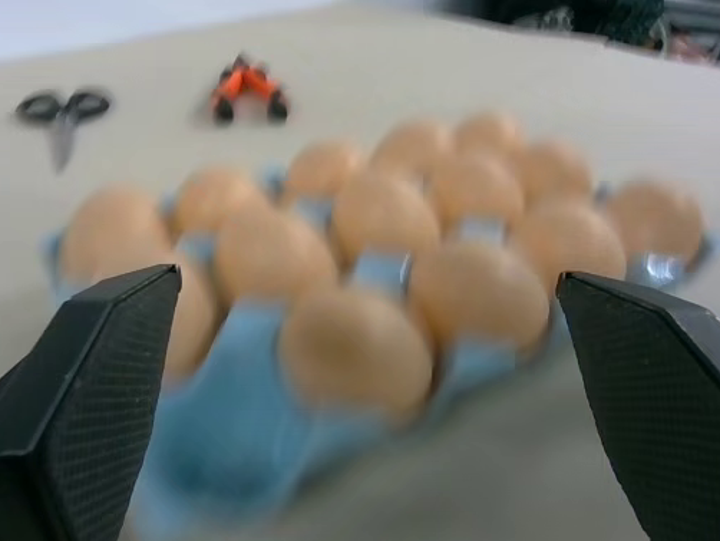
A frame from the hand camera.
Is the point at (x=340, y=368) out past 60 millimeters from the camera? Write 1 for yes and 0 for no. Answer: 1
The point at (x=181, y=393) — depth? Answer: Around 14.9 centimeters.
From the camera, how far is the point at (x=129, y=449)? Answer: I'd estimate 7.7 centimeters.
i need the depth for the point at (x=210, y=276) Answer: The point at (x=210, y=276) sits about 18.1 centimeters away.
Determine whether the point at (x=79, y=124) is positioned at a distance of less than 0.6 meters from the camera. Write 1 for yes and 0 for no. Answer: 1
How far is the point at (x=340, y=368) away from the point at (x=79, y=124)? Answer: Close to 34.3 centimeters.
